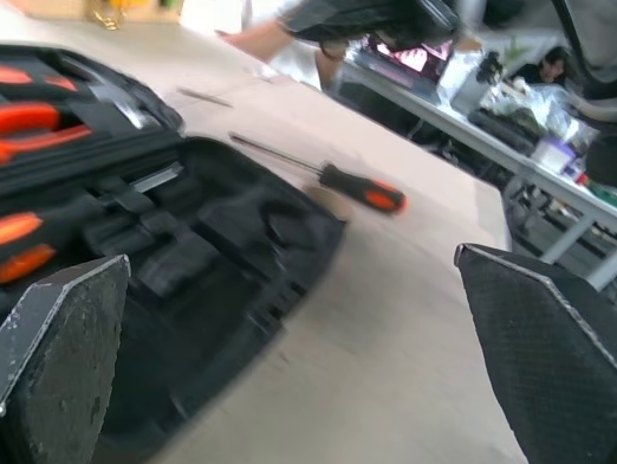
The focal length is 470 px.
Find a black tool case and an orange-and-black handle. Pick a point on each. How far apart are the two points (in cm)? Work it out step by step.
Black tool case: at (260, 243), depth ≈ 28.6 cm
Orange-and-black handle: at (11, 246), depth ≈ 19.2 cm
Offset across the image ≈ 10.5 cm
Depth offset = 28.6 − 19.2 = 9.4 cm
Straight-line distance = √(offset across the image² + depth offset²) = √(10.5² + 9.4²) = 14.1 cm
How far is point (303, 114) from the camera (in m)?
0.604
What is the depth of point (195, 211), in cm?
28.4
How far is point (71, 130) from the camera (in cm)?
29.5
